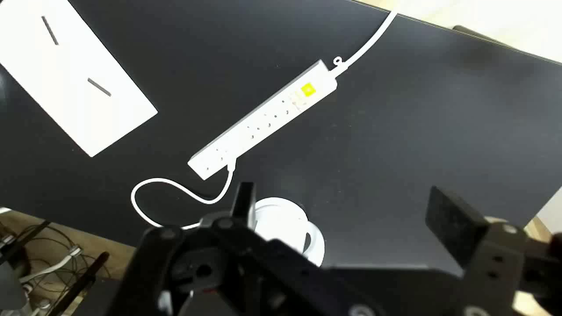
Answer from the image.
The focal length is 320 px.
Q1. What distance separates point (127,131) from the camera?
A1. 0.668 m

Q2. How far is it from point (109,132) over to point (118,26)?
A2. 0.225 m

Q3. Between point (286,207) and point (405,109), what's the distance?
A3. 0.304 m

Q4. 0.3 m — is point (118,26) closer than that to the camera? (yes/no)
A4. No

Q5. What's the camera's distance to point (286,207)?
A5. 0.680 m

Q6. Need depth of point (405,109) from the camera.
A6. 0.559 m

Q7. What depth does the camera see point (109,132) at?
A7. 0.676 m

